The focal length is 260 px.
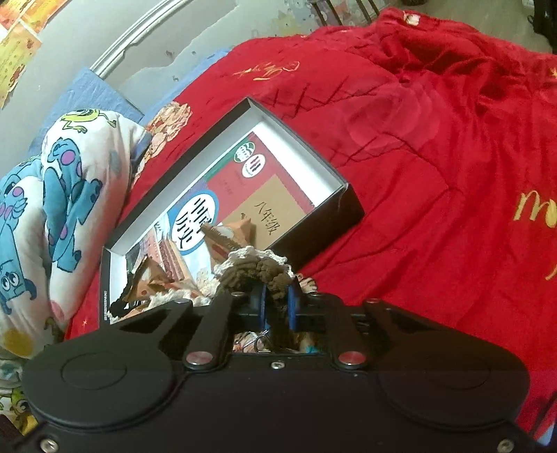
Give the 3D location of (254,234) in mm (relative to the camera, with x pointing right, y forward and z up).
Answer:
(-20, 229, -13)

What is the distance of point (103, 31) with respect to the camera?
0.73 metres

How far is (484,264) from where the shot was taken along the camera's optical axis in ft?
0.36

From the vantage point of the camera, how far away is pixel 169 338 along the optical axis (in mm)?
64

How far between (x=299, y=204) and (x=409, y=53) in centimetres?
21.7

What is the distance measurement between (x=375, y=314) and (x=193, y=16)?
1.36 meters

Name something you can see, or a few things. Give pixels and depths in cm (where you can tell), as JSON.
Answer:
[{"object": "red blanket", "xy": [434, 156], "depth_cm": 16.3}, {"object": "shallow black box", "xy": [313, 223], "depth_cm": 16.4}, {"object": "brown crocheted scrunchie", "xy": [257, 275]}, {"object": "rolled cartoon-print quilt", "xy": [62, 195], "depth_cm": 37.6}]

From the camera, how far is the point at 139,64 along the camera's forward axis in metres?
0.91

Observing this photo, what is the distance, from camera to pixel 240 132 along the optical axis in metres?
0.32

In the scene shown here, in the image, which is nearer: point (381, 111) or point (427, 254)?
point (427, 254)

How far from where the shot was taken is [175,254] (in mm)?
283

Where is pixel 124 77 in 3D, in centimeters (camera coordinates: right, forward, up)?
(-69.7, 90.0, 64.6)

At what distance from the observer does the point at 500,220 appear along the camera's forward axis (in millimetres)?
113

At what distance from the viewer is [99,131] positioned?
0.45 meters

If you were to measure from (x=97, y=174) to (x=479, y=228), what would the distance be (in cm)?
55.9

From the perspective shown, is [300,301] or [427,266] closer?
[300,301]

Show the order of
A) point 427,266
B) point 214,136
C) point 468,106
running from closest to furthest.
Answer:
point 427,266, point 468,106, point 214,136

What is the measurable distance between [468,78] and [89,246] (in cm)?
61.8
